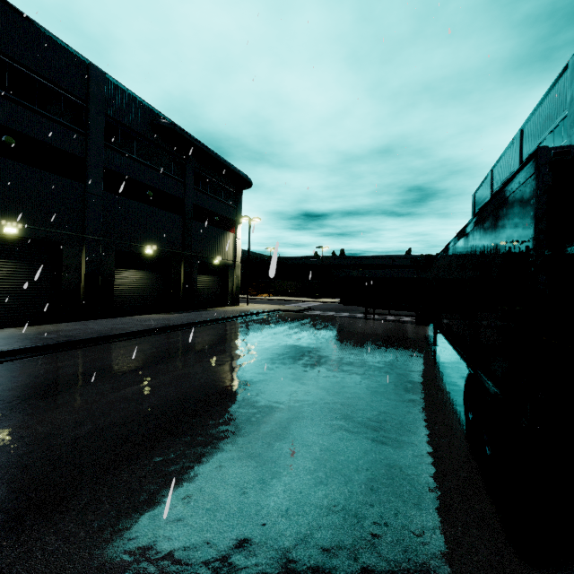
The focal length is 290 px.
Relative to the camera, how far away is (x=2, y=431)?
193 inches

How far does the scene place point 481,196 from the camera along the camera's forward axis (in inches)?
1335

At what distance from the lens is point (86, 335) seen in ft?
40.0

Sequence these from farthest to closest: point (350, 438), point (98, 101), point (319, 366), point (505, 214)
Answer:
point (98, 101) > point (319, 366) > point (350, 438) > point (505, 214)

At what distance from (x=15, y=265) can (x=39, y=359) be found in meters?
7.79

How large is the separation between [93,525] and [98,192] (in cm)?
1872

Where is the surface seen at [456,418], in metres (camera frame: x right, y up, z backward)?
(3.52, -2.72, -5.94)

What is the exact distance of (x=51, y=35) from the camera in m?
14.8

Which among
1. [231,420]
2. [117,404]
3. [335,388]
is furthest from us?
[335,388]

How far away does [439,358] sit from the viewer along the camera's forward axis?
36.7ft

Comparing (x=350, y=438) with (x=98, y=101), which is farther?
(x=98, y=101)

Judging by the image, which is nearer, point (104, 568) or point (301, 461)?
point (104, 568)

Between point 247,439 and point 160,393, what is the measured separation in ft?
9.84

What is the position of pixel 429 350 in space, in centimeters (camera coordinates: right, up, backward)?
(626, -278, -1264)

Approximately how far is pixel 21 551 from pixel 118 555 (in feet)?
3.12

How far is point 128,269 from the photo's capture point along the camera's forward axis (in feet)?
65.1

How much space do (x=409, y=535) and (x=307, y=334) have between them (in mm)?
12613

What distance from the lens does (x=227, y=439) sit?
4883 mm

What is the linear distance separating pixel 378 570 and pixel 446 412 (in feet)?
14.5

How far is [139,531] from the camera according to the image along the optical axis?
9.93 feet

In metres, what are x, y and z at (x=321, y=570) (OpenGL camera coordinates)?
(0.32, -2.63, -2.66)

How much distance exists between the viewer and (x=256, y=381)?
7.84 metres

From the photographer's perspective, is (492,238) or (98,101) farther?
(98,101)
